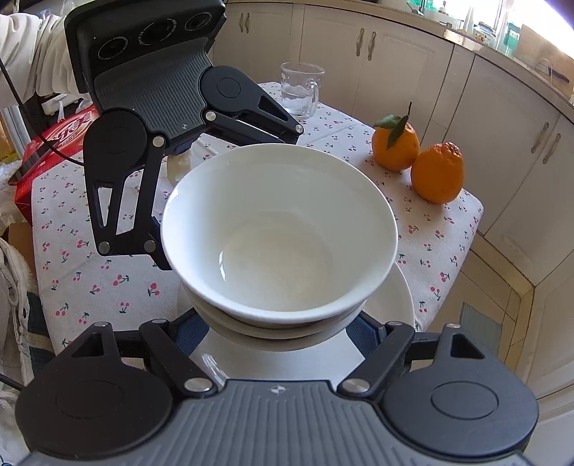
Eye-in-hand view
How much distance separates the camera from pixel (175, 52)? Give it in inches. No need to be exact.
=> ~5 in.
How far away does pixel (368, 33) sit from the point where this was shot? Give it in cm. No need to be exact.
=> ~81 cm.
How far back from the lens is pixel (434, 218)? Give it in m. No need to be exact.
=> ~0.32 m.
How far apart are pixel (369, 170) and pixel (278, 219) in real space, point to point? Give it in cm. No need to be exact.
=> ~28 cm.
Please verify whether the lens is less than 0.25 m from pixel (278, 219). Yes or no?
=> Yes.
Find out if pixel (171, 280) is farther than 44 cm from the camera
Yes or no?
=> No.
